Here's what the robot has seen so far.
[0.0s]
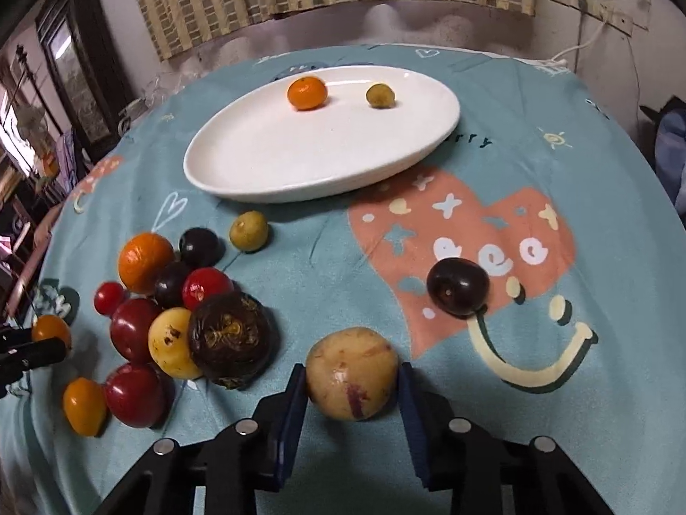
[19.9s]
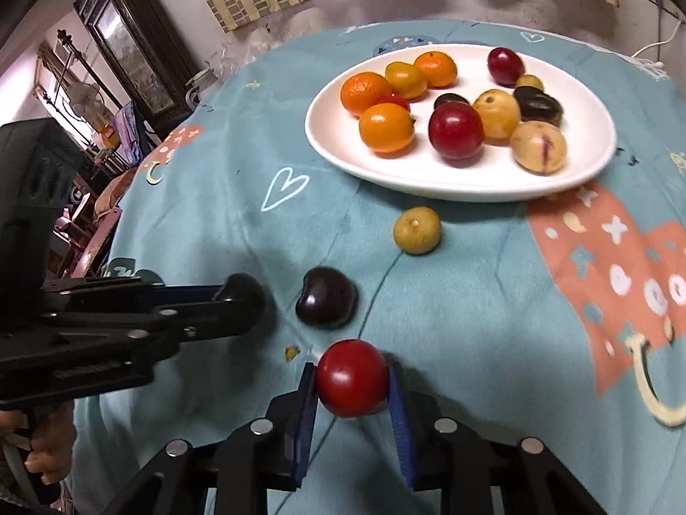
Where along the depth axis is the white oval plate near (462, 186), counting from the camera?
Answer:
12.9 centimetres
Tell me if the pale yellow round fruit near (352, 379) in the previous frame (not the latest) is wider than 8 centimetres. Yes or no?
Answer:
no
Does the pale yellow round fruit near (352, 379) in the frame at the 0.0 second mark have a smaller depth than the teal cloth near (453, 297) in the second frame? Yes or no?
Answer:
yes
